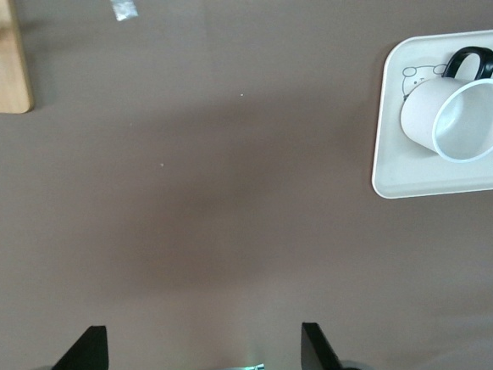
1. Comparing the tray at pixel <407, 170> with the small pale scrap, which one lies closer to the fingertips of the gripper?
The small pale scrap
2. In this photo, is the black handle on the left or the right side of the gripper?
Right
3. Which lateral direction decreases the gripper's distance from the cup?
Right
4. Hey, in this wrist-cam shot, is the tray at pixel <407, 170> down or up from the cup?
Down
